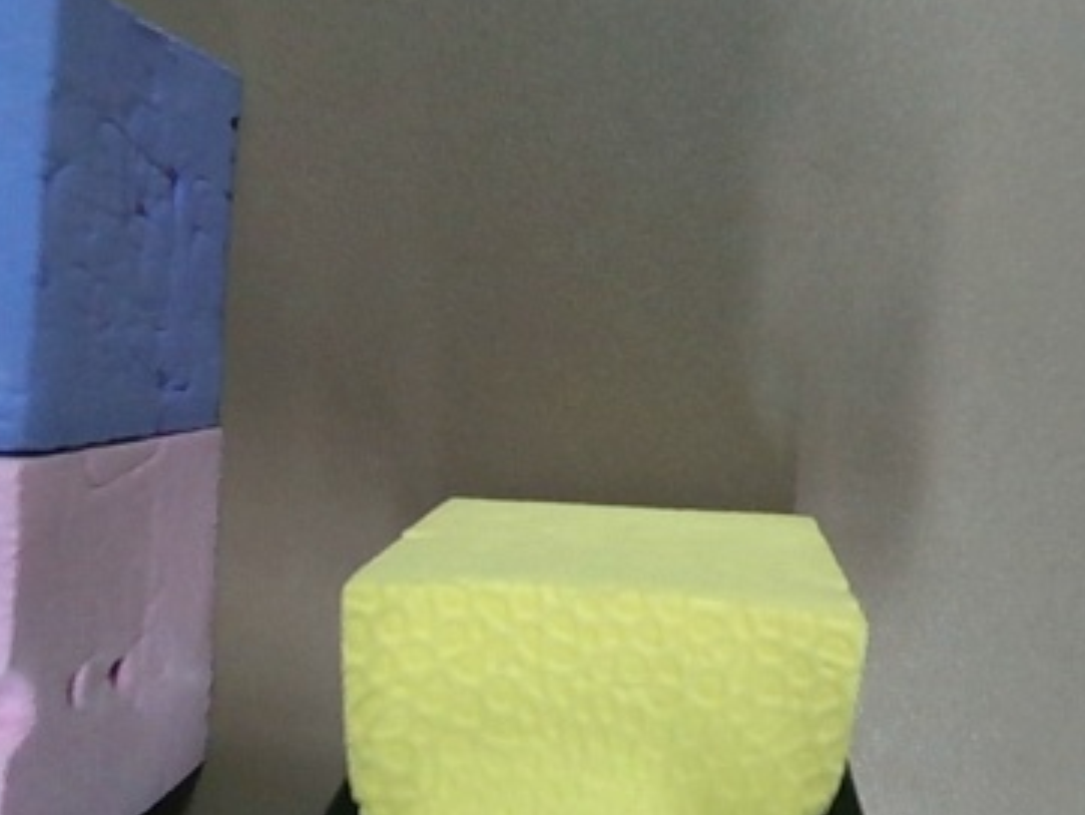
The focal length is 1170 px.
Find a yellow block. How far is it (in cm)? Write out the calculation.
Pixel: (602, 696)
Endpoints: (356, 789), (834, 789)
Span in pixels = 834 - 356 = 478 px
Actual span ~ 5.5 cm
Distance = focal length * actual span / span in pixels = 1170 * 5.5 / 478 = 13.5 cm
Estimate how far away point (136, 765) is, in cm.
18.1
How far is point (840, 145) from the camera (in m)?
0.203
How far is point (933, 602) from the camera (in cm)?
20.4
